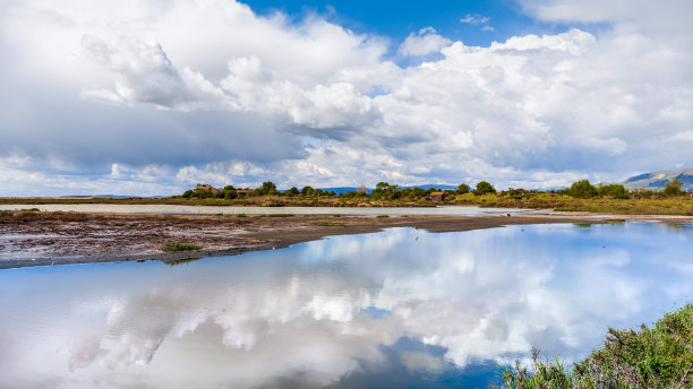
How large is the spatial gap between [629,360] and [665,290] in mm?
12573

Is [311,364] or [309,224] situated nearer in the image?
[311,364]

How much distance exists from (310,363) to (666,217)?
284ft

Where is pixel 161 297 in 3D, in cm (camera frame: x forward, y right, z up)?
(1367, -658, -368)

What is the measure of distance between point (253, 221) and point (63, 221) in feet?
76.4

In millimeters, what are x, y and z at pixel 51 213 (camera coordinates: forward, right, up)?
(63594, -48784, -3090)

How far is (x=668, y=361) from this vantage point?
7125mm

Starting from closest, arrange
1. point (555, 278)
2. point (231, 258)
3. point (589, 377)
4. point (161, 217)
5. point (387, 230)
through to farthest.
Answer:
point (589, 377)
point (555, 278)
point (231, 258)
point (387, 230)
point (161, 217)

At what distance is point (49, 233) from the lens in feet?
110

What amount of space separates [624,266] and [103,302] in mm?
26242

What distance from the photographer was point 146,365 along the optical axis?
8422mm

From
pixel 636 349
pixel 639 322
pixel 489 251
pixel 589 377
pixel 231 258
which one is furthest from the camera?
pixel 489 251

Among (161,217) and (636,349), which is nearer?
(636,349)

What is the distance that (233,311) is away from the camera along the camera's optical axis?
478 inches

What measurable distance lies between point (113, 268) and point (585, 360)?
780 inches

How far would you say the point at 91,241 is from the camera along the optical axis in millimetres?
28312

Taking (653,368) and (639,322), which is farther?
(639,322)

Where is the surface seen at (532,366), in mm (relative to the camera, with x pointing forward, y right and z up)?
(7699, 3730, -3458)

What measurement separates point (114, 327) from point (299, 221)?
149ft

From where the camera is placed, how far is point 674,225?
52.4m

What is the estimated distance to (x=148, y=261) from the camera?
69.2 feet

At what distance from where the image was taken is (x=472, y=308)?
43.5 ft

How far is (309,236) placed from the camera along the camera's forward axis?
3472cm
